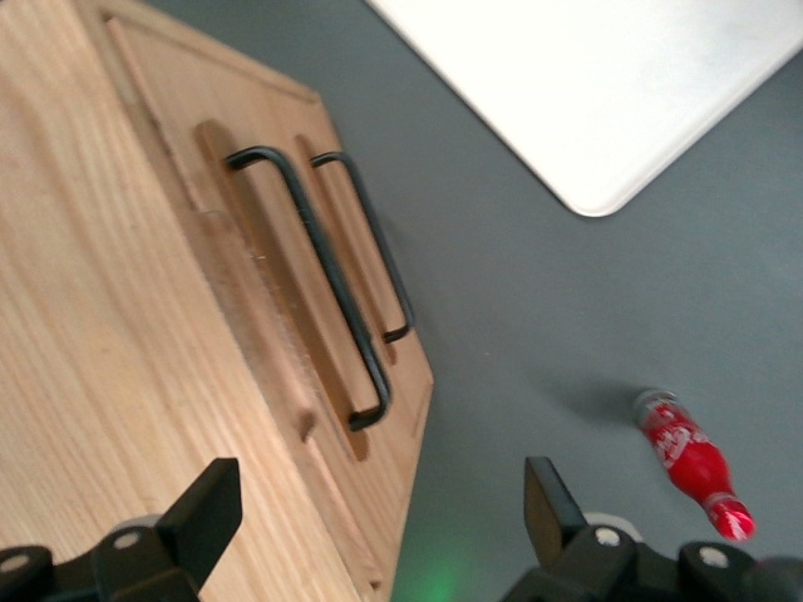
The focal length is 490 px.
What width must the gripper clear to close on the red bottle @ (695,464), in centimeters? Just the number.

5.1

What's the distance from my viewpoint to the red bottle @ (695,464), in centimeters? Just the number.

43.5

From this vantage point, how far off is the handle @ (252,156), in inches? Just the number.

9.8

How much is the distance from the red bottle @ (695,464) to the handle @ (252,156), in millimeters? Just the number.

448

